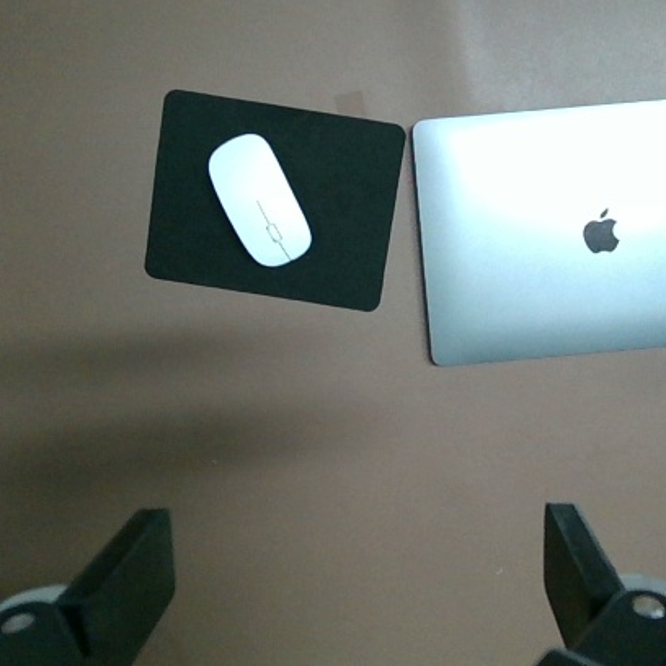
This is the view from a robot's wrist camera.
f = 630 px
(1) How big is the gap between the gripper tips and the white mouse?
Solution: 39.6 centimeters
